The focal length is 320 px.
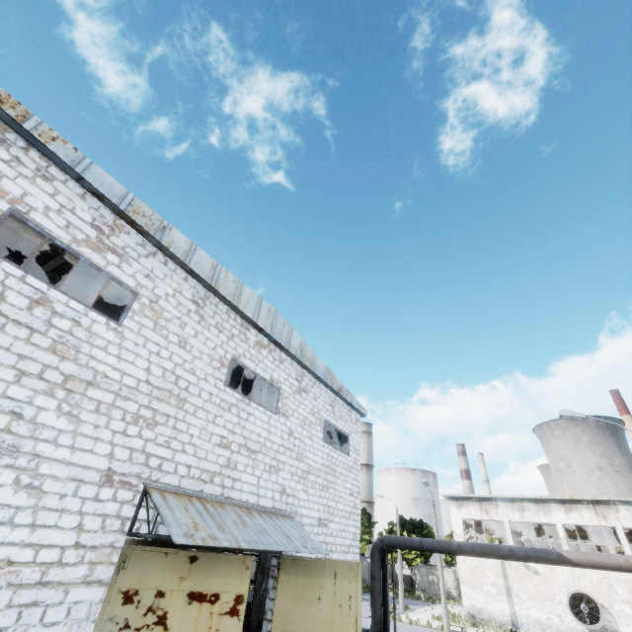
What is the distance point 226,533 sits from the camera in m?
7.29

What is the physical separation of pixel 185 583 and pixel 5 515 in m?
3.72

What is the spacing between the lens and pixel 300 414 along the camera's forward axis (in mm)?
13297

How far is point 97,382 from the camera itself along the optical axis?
6.84 meters

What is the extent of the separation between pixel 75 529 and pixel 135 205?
7.33 meters

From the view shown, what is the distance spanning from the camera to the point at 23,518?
17.6 ft

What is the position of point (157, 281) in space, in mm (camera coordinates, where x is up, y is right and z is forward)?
(942, -4381, 8734)

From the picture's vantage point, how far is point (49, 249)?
9.67 m

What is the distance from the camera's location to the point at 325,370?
50.8 feet

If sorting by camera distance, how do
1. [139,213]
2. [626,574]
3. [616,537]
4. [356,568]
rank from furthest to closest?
[616,537], [626,574], [356,568], [139,213]

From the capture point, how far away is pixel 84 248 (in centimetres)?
725

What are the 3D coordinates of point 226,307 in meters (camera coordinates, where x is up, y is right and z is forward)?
(0.29, -3.08, 10.89)

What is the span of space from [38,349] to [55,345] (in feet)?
0.98

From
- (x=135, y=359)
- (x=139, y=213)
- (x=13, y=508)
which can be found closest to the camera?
(x=13, y=508)

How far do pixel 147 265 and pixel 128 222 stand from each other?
1156 mm

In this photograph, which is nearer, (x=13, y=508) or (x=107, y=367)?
(x=13, y=508)

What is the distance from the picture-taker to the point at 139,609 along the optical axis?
6.27 meters

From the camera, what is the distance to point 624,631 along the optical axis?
23172mm

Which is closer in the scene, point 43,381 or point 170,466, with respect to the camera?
point 43,381

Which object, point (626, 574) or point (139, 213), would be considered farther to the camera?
point (626, 574)

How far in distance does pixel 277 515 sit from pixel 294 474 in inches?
70.8

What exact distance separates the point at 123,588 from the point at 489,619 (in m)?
34.4

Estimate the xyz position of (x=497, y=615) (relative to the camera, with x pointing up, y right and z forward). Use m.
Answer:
(-25.37, 15.34, 26.75)
